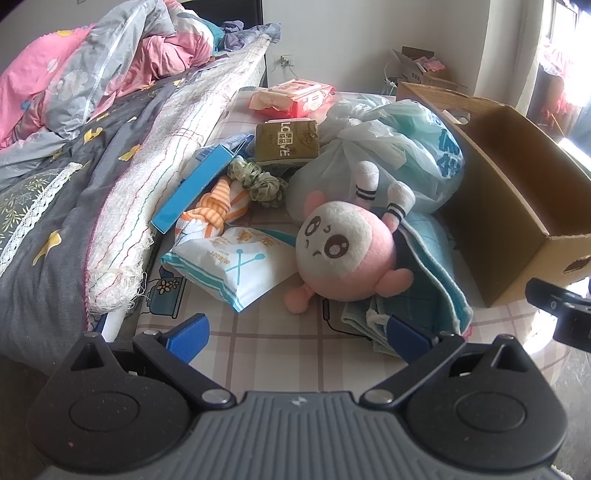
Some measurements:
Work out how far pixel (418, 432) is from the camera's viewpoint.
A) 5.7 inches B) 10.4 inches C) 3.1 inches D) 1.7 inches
D)
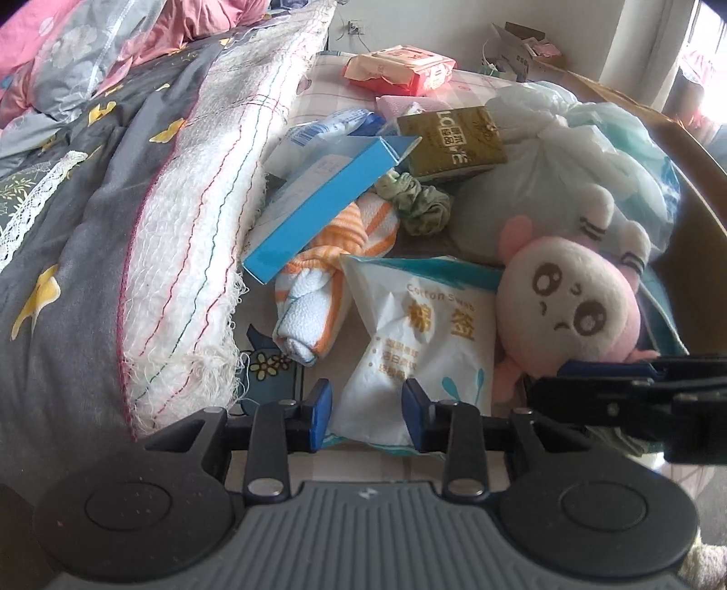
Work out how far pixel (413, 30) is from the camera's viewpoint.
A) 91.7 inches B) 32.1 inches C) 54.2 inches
C)
